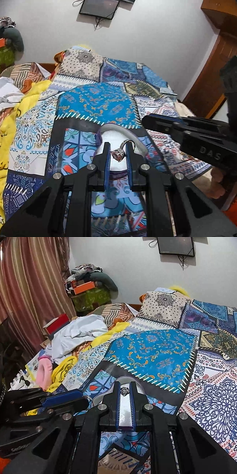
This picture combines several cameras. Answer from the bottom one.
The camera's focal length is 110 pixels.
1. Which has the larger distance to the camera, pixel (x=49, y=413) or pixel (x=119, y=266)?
Pixel (x=119, y=266).
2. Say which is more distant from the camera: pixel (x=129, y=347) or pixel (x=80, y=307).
Pixel (x=80, y=307).
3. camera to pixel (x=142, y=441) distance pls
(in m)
0.13 m.
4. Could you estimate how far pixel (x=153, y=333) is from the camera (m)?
0.34 m.
